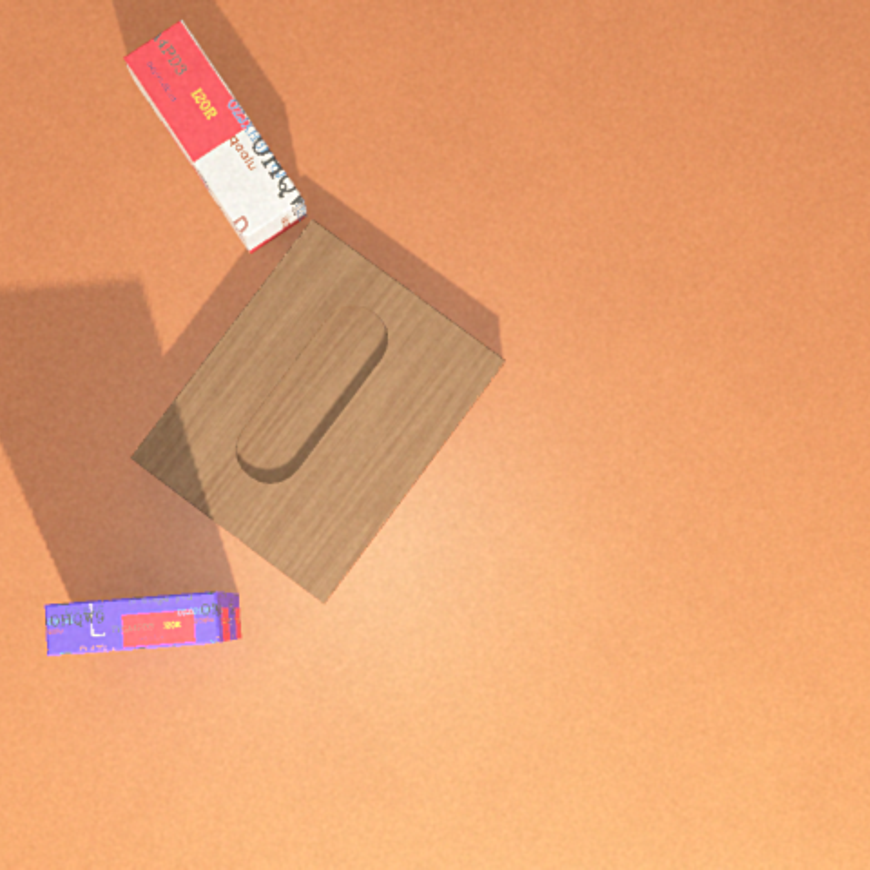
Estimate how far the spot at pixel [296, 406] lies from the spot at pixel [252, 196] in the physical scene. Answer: around 8.1 centimeters
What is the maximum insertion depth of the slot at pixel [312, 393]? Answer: around 0.5 centimeters
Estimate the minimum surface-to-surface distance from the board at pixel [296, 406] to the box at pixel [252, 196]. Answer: around 0.5 centimeters
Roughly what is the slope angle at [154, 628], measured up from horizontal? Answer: around 0°
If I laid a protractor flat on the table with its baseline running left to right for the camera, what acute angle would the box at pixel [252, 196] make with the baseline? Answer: around 56°
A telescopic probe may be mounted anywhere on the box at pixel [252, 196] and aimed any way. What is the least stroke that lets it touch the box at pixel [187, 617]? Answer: around 13.2 centimeters
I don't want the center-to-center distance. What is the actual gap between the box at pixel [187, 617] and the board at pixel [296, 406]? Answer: around 1.6 centimeters
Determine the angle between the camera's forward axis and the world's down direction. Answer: around 6°
